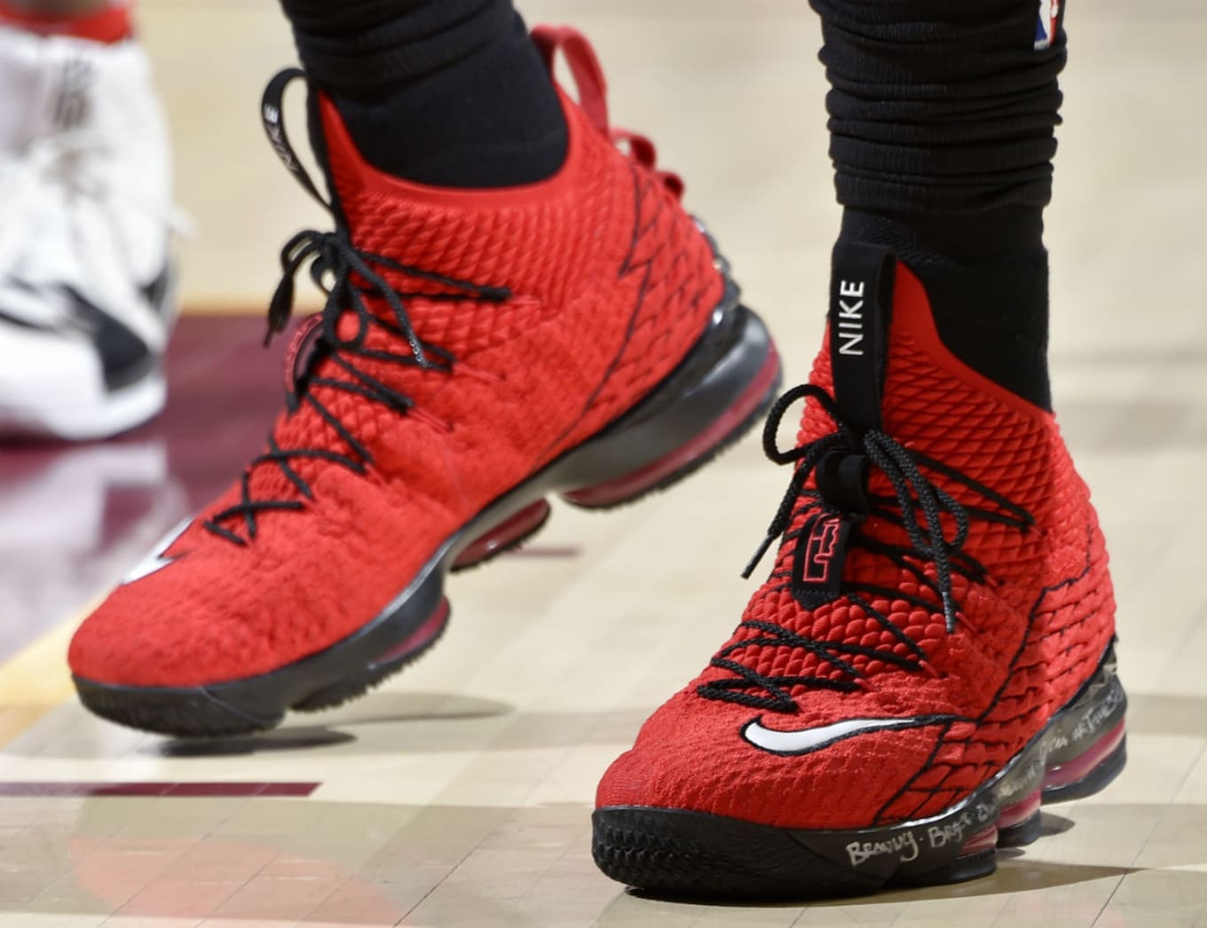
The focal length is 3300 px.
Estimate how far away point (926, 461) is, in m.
1.155
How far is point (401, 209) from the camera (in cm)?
131.9
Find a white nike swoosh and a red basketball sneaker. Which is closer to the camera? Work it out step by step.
White nike swoosh: pixel (830, 733), depth ≈ 113.0 cm
Red basketball sneaker: pixel (432, 420), depth ≈ 131.1 cm
Comparison: 113.0 < 131.1
Closer to the camera: white nike swoosh
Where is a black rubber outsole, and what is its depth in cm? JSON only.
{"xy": [422, 602], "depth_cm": 131.9}
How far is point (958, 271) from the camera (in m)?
1.151
